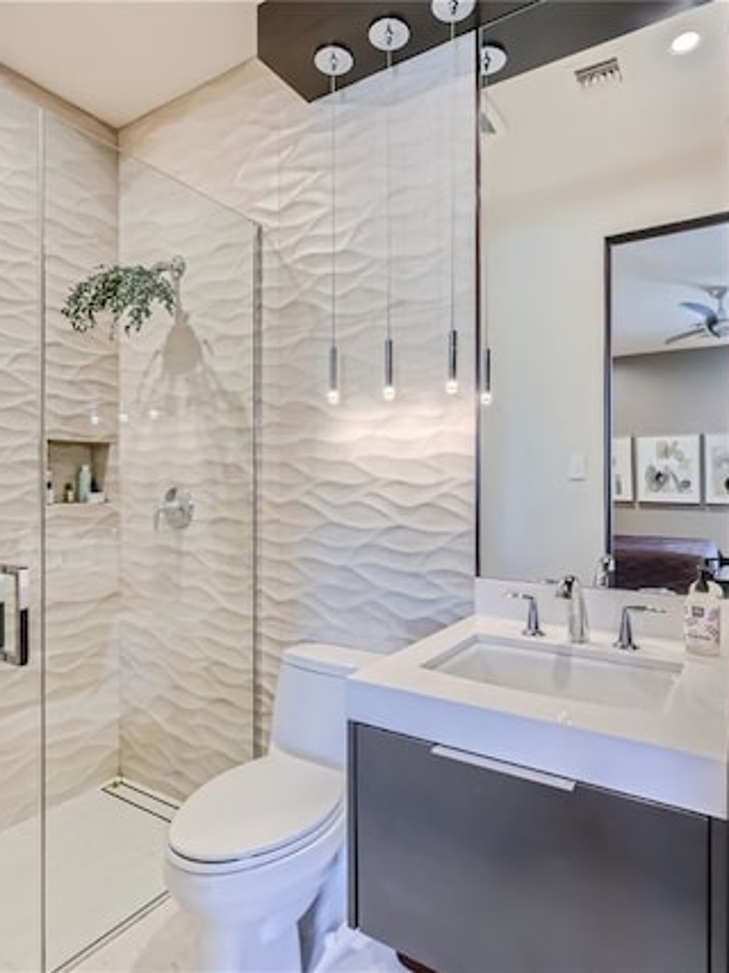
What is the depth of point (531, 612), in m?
1.521
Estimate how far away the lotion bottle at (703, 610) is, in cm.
133.1
